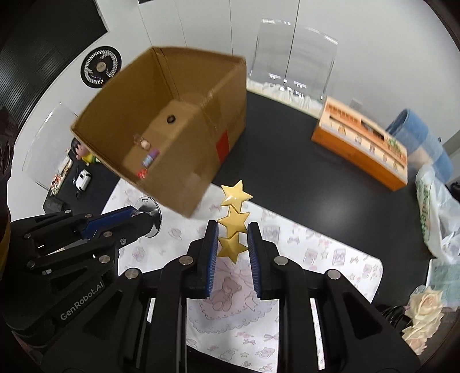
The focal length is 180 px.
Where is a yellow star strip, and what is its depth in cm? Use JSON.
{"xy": [235, 196], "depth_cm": 12.6}
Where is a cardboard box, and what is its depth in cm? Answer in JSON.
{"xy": [200, 87], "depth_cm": 42.4}
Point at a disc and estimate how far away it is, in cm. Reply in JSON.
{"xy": [101, 64], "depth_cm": 54.6}
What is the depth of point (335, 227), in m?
0.373
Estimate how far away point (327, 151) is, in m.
0.445
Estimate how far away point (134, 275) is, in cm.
6.3
